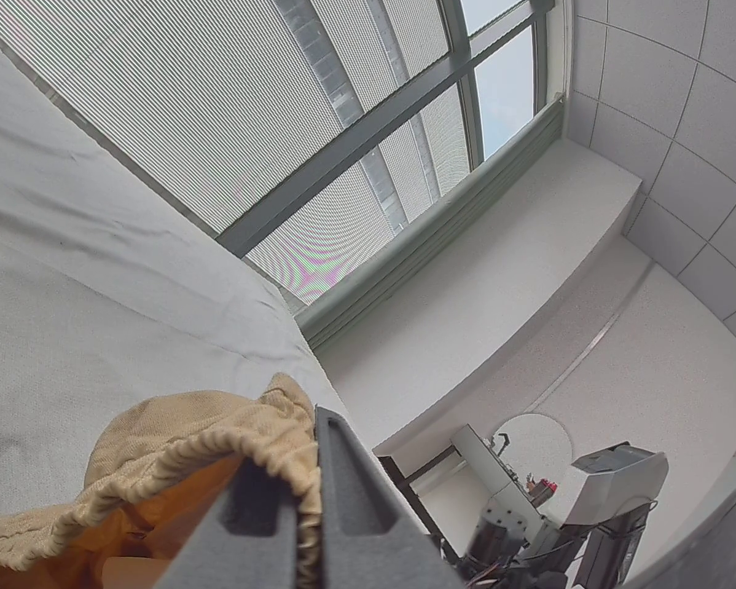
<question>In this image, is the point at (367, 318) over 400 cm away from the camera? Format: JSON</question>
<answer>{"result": false}</answer>
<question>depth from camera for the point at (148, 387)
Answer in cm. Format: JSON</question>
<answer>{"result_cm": 40.4}</answer>
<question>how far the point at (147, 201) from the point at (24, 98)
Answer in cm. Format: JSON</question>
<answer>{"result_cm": 47.7}</answer>
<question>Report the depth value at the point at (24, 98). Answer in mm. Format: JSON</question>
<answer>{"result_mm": 393}</answer>
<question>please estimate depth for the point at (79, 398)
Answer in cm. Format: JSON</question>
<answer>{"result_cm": 27.8}</answer>
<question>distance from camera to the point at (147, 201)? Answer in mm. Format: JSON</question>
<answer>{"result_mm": 814}</answer>
